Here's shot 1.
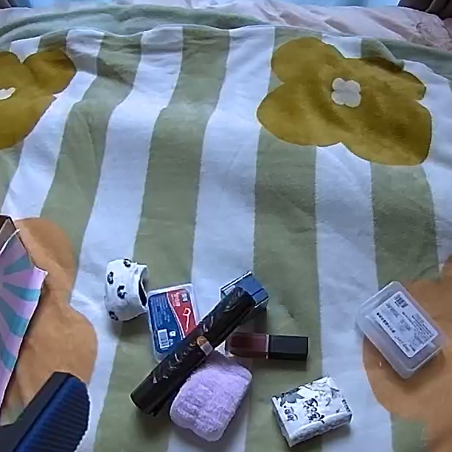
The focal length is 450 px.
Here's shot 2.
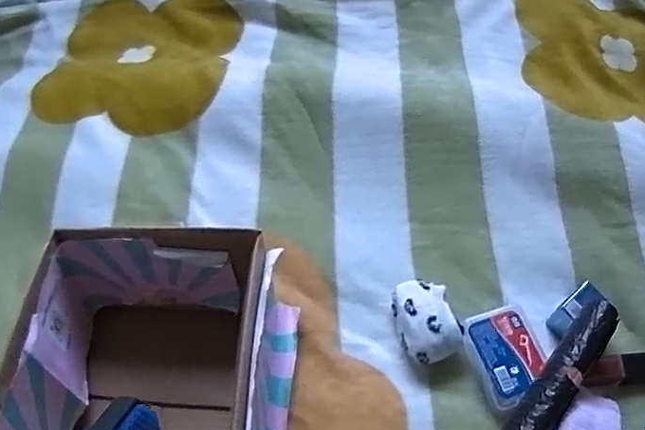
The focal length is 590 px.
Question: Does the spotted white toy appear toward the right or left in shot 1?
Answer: left

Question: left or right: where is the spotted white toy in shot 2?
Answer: right

